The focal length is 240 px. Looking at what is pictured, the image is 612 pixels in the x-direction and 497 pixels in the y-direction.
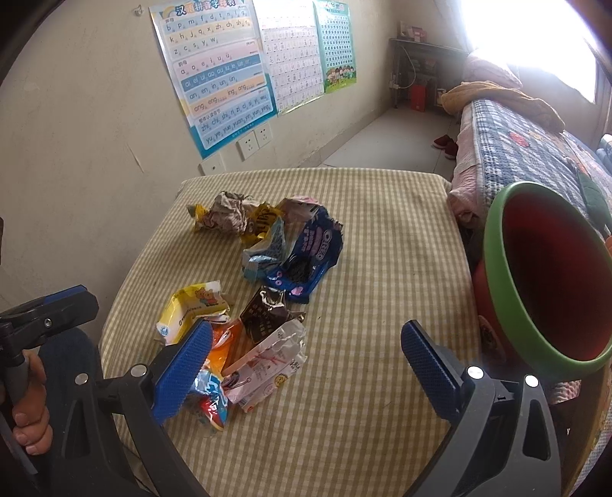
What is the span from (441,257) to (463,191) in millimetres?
136

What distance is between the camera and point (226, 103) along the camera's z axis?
64.8 cm

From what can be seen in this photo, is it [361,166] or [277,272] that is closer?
[277,272]

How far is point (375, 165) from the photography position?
1.204m

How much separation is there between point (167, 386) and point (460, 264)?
1.066 ft

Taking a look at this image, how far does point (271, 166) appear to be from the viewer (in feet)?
3.215

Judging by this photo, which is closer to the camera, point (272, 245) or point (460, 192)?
point (272, 245)

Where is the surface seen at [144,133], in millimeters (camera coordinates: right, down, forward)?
(-453, -351, 475)

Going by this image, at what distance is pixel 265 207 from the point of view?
30.3 cm

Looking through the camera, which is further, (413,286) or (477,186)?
(477,186)

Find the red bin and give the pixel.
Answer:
(543,283)

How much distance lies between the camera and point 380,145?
1.340 metres

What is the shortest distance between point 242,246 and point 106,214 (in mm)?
498

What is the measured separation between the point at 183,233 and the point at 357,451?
1.341 feet

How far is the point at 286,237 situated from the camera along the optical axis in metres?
0.336

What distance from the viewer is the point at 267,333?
22.4 cm

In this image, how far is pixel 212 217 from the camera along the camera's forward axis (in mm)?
319

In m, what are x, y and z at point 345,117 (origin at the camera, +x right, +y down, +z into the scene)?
(0.249, -0.893, 1.287)
